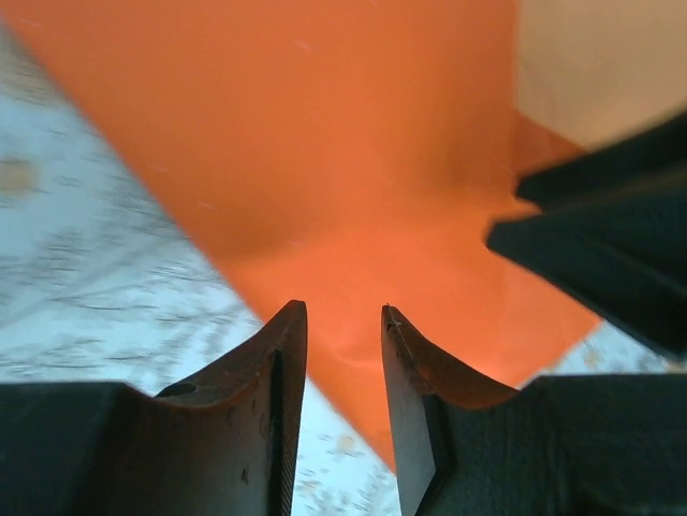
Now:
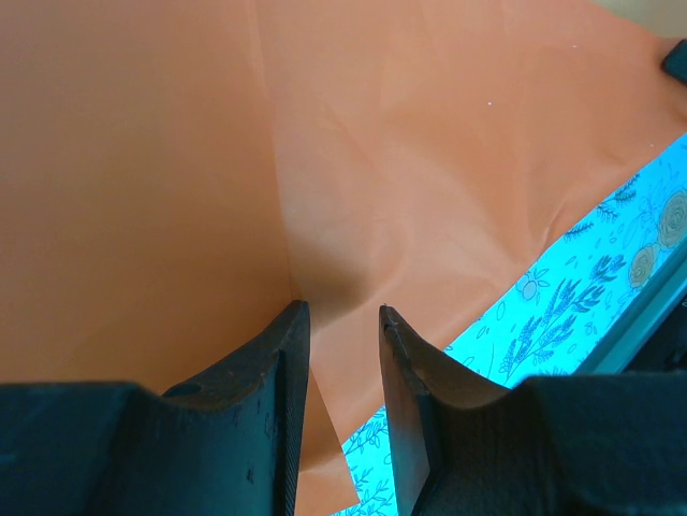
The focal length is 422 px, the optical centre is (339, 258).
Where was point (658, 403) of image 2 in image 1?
on the gripper
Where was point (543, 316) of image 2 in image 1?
hidden
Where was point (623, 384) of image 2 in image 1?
on the gripper
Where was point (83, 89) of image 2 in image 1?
[397, 192]
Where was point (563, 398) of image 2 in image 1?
on the gripper
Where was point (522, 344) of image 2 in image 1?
hidden
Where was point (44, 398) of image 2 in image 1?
on the gripper
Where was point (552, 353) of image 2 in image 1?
hidden
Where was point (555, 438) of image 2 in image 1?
on the gripper
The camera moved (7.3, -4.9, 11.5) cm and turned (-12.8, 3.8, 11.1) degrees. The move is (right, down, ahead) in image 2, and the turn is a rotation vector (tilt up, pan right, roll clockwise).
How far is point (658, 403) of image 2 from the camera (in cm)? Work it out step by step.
In image 1: it moves with the camera, so can't triangulate
Depth by eye: about 3.2 cm
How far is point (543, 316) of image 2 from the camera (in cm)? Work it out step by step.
In image 1: hidden, so can't triangulate
Depth by eye: about 22.8 cm
